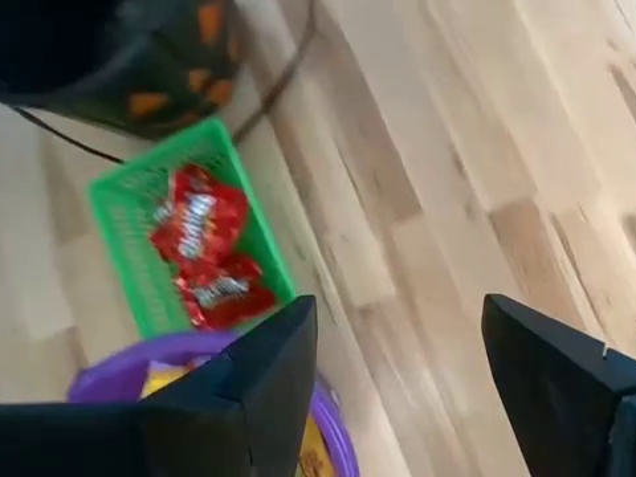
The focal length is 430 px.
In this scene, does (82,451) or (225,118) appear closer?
(82,451)

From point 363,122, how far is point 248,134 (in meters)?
0.099

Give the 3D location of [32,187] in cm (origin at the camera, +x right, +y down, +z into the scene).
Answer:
(-25.4, -4.6, 41.4)

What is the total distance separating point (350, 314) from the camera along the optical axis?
34.3 cm

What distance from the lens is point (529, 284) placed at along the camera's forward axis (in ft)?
1.032

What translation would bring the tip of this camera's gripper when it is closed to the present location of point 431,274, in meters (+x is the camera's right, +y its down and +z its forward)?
(0.067, 0.010, 0.224)

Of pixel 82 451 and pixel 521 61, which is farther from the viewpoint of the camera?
pixel 521 61

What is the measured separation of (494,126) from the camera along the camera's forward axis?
0.329 metres

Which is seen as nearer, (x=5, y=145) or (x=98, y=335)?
(x=98, y=335)

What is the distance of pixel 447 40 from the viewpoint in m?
0.343

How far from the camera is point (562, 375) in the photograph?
0.067 meters

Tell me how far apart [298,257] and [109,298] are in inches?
6.66

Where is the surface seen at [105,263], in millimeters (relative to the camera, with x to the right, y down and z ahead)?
(-182, 21, 392)

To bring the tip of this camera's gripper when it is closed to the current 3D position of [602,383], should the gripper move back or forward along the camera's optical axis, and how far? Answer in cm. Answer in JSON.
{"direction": "back", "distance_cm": 4.9}

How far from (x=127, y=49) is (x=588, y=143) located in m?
0.322

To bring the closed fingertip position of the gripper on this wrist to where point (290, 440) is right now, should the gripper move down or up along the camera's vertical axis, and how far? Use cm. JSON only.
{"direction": "down", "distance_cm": 2.0}

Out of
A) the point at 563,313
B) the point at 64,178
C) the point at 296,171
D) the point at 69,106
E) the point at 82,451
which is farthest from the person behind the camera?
the point at 64,178

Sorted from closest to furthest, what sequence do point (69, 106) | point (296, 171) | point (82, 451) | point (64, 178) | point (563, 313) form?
point (82, 451) → point (69, 106) → point (563, 313) → point (296, 171) → point (64, 178)

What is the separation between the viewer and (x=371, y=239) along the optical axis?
1.128ft

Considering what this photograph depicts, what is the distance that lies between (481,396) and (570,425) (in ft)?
0.920

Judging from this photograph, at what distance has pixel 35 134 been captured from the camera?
1.370 ft

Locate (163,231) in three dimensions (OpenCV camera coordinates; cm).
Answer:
(-12.0, -0.6, 35.4)

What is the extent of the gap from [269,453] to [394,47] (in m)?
0.350

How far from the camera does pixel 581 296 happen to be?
305mm

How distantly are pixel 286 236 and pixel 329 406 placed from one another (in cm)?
17.4

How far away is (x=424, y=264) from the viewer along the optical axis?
13.12 inches

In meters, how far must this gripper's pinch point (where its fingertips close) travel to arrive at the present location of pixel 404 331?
0.236
